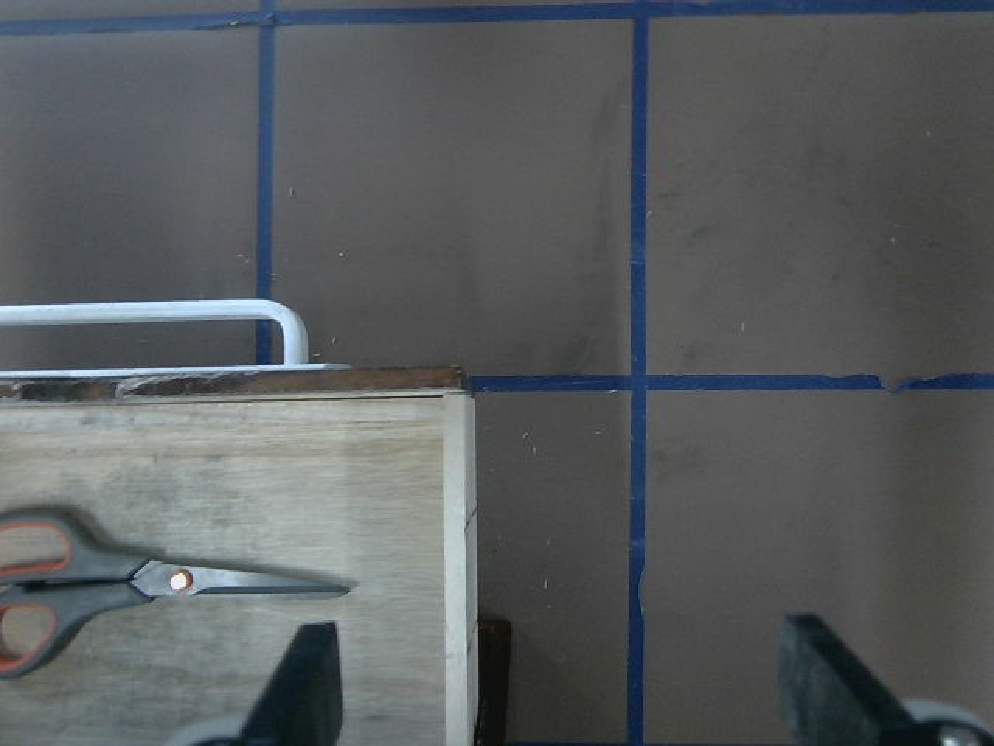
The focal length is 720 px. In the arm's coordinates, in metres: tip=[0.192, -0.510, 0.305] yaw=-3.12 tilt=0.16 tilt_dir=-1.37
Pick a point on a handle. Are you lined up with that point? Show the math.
Handle: at (67, 606)
Where the gripper would land: (538, 491)
Error right in the image ≈ -0.226 m
Error up in the image ≈ -0.038 m
Image right, in the arm's axes = (cos(yaw), sin(yaw)) = (cos(-3.12), sin(-3.12)) = (-1.000, -0.022)
Image up, in the arm's axes = (-sin(yaw), cos(yaw)) = (0.022, -1.000)
Move = error right × image right + error up × image up = -0.226 × (-1.000, -0.022) + (-0.038) × (0.022, -1.000) = (0.225, 0.043) m
Goal = tip + move = (0.192, -0.510) + (0.225, 0.043) = (0.417, -0.467) m
Length of the move = √(0.225² + 0.043²) = 0.229 m
Lined up (within 0.02 m)? 0.229 ≥ 0.02, so no
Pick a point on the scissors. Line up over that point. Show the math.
Scissors: at (95, 578)
Where the gripper would land: (538, 491)
Error right in the image ≈ -0.214 m
Error up in the image ≈ -0.026 m
Image right, in the arm's axes = (cos(yaw), sin(yaw)) = (cos(-3.12), sin(-3.12)) = (-1.000, -0.022)
Image up, in the arm's axes = (-sin(yaw), cos(yaw)) = (0.022, -1.000)
Move = error right × image right + error up × image up = -0.214 × (-1.000, -0.022) + (-0.026) × (0.022, -1.000) = (0.213, 0.031) m
Goal = tip + move = (0.192, -0.510) + (0.213, 0.031) = (0.405, -0.479) m
Length of the move = √(0.213² + 0.031²) = 0.215 m
Already lined up (within 0.02 m)? 0.215 ≥ 0.02, so no
